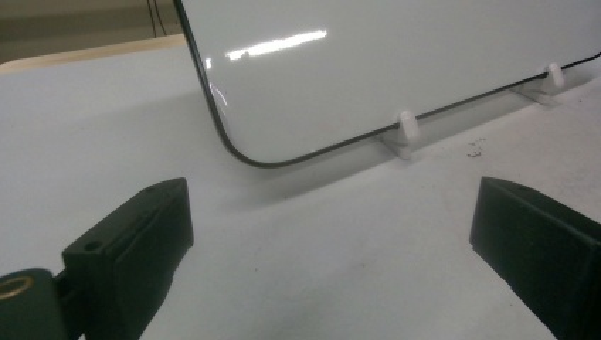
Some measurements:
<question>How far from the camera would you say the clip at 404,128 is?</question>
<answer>21.1 cm</answer>
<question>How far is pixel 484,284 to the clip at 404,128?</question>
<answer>10.5 cm</answer>
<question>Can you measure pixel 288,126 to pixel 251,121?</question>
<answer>2.3 cm</answer>
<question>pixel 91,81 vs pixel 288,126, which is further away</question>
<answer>pixel 91,81</answer>
